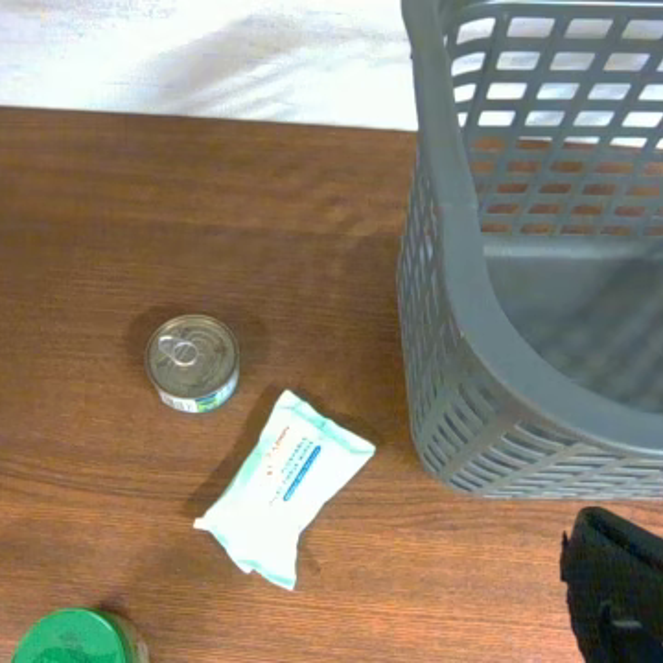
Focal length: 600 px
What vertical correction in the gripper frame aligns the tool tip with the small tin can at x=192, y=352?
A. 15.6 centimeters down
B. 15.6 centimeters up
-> A.
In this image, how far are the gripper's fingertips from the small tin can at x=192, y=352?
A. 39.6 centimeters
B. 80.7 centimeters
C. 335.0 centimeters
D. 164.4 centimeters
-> A.
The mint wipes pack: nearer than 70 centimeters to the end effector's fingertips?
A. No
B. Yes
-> B.
